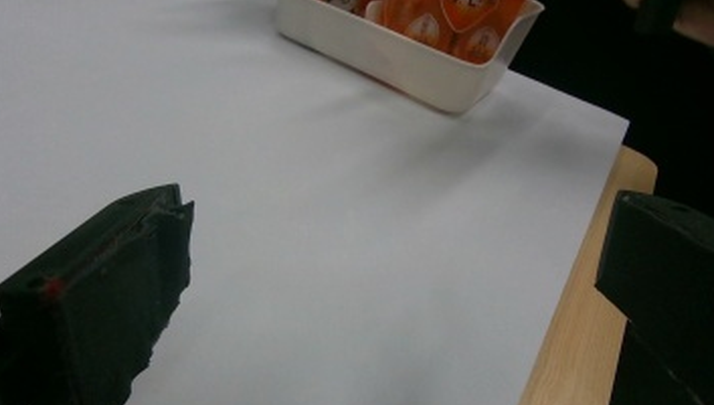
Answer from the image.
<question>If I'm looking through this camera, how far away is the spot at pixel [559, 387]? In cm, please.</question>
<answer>22.0 cm</answer>
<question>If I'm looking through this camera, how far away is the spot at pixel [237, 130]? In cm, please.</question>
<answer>29.2 cm</answer>
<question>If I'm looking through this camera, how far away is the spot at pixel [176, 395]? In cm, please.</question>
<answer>15.5 cm</answer>
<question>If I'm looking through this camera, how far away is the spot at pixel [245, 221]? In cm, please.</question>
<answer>22.9 cm</answer>
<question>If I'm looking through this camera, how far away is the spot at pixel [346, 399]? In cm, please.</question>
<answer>17.0 cm</answer>
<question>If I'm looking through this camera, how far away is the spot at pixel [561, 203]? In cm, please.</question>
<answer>32.2 cm</answer>
